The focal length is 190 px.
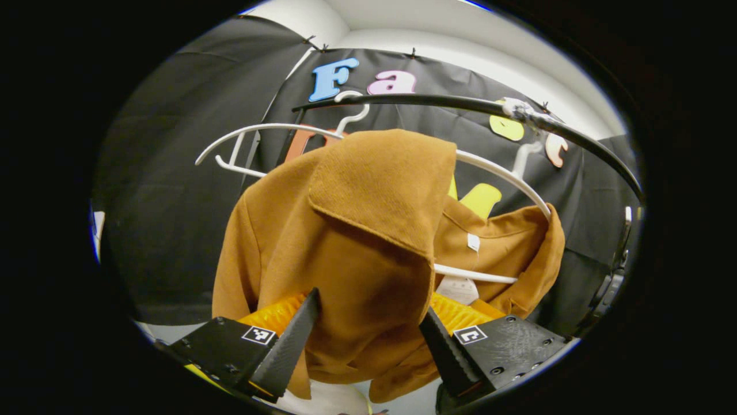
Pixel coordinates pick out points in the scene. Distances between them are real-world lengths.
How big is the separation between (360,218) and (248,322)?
0.094 meters

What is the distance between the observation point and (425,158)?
9.0 centimetres

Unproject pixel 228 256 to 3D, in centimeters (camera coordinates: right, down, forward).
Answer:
(-11.3, 4.3, 11.0)

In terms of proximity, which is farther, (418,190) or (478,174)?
(478,174)

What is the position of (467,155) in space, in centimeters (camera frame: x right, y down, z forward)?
(6.8, -4.2, 10.7)

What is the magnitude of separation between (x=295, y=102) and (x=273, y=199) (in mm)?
838

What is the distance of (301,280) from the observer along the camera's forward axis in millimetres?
109

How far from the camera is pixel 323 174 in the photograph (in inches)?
3.62

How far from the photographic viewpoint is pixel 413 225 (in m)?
0.081

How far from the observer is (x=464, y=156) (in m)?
0.108

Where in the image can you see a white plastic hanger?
[501,173]

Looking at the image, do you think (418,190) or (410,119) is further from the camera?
(410,119)

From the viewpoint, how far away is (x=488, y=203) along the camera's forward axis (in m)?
0.547

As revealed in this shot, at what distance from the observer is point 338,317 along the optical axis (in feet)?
0.345

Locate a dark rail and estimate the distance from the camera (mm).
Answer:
(460, 103), 133 mm

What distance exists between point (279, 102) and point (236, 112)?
22.6 cm

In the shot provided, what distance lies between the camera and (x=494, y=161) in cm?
54.1

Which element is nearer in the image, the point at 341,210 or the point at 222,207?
the point at 341,210

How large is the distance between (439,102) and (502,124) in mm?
652

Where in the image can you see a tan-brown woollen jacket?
(369, 241)
